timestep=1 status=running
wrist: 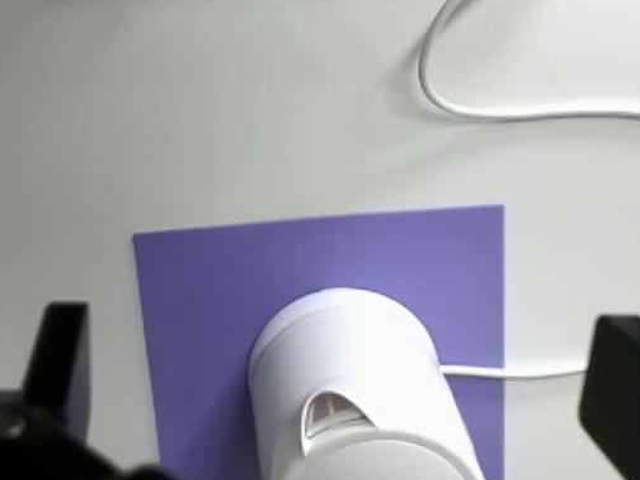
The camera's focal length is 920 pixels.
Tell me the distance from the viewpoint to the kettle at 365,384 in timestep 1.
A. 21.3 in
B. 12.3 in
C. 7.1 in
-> A.
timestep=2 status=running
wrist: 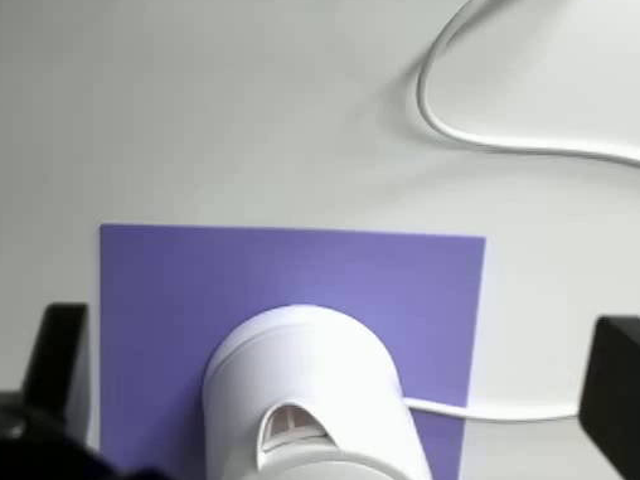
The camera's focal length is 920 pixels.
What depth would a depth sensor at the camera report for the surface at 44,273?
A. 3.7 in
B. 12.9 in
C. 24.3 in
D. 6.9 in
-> C.
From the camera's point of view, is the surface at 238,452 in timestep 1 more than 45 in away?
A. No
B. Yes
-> A.
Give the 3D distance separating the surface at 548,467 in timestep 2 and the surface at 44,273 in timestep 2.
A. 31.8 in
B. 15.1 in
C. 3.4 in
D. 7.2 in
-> B.
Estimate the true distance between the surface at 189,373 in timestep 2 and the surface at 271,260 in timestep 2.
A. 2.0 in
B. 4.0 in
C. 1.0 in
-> B.
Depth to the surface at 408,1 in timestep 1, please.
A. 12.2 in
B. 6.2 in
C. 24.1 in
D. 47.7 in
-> C.
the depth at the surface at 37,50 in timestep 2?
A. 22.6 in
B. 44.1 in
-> A.
